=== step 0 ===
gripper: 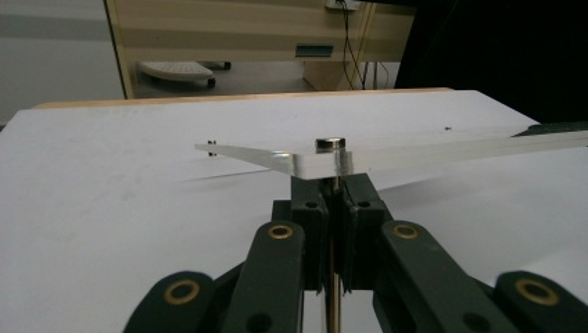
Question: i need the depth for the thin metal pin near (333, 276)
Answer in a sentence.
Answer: The z-distance from the camera to the thin metal pin near (333, 276) is 90mm.

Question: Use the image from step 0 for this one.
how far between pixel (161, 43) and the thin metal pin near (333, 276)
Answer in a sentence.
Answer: The real-world distance between pixel (161, 43) and the thin metal pin near (333, 276) is approximately 1388mm.

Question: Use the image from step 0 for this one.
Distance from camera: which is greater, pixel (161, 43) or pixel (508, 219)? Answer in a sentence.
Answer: Depth comparison of pixel (161, 43) and pixel (508, 219): the farther is pixel (161, 43).

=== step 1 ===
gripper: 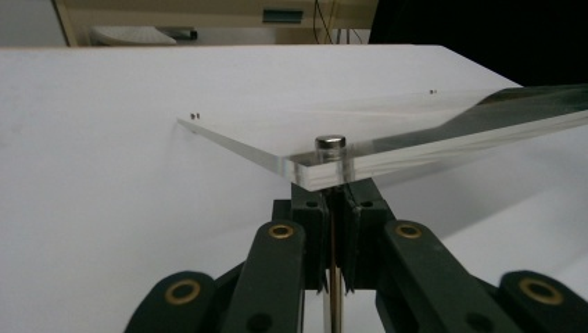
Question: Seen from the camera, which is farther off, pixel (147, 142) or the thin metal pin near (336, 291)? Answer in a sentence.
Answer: Of pixel (147, 142) and the thin metal pin near (336, 291), the more distant from the viewpoint is pixel (147, 142).

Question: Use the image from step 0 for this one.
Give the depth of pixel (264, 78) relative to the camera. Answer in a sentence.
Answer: The z-distance from the camera to pixel (264, 78) is 2015mm.

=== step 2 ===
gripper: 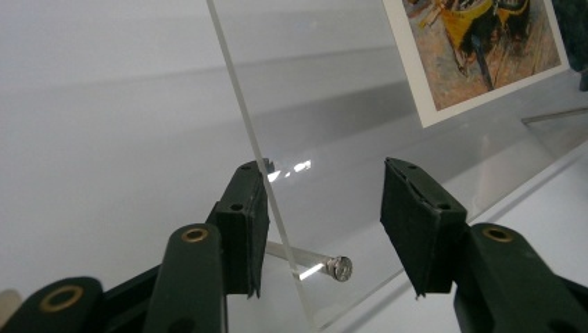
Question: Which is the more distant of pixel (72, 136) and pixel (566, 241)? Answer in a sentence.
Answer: In this photo, of pixel (72, 136) and pixel (566, 241), the more distant one is pixel (566, 241).

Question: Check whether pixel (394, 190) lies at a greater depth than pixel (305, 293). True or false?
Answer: false

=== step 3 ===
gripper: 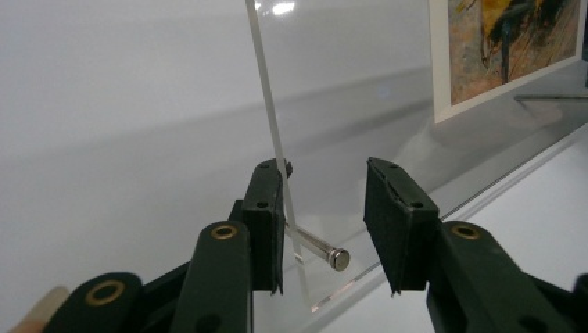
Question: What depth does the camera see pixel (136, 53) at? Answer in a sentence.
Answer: By my estimate, pixel (136, 53) is 211mm from the camera.

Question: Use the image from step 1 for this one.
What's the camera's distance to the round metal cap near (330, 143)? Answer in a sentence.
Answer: Measured from the camera, the round metal cap near (330, 143) is 97mm away.

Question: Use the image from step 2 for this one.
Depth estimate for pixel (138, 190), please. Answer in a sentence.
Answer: The depth of pixel (138, 190) is 155mm.

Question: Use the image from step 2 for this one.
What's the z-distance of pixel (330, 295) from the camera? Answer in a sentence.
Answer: From where the picture was taken, pixel (330, 295) is about 142mm away.

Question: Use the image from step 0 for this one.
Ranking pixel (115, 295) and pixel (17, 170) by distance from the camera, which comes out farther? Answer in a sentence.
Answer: Between pixel (115, 295) and pixel (17, 170), the one lying at greater depth is pixel (17, 170).

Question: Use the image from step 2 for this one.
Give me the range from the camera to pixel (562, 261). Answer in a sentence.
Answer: From where the picture was taken, pixel (562, 261) is about 203mm away.

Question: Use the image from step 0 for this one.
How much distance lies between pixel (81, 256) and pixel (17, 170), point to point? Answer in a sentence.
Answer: Going straight from pixel (81, 256) to pixel (17, 170) covers 131mm.

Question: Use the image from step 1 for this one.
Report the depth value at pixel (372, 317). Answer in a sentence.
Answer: The z-distance from the camera to pixel (372, 317) is 164mm.

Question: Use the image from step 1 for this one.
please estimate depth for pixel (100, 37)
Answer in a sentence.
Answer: The z-distance from the camera to pixel (100, 37) is 1533mm.

